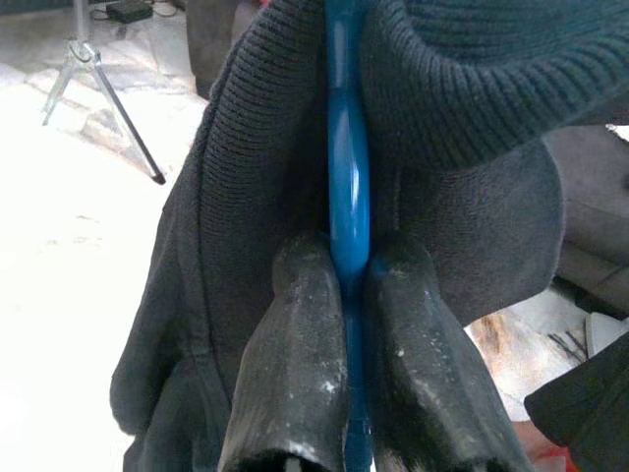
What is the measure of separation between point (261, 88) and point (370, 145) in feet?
0.08

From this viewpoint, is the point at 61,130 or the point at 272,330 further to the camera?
the point at 61,130

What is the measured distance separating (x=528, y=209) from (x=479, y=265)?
22 millimetres

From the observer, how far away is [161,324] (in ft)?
0.43

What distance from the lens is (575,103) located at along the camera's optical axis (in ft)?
0.19

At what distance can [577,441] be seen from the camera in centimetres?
64.1

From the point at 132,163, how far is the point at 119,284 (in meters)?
0.34

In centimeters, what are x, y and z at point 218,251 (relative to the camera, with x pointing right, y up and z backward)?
(-2.6, -0.5, -10.7)

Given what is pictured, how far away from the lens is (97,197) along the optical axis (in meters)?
0.93

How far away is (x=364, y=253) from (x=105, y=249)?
913 millimetres

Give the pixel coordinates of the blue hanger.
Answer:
(347, 197)

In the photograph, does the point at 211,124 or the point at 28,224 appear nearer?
the point at 211,124

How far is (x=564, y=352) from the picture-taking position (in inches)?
39.32

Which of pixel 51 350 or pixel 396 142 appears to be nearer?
pixel 396 142

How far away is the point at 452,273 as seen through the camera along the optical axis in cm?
11.9

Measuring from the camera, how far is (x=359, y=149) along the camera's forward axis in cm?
7.8

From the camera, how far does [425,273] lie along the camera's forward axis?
0.07 m

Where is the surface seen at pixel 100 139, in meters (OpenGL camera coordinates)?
(-0.558, 0.246, -1.023)
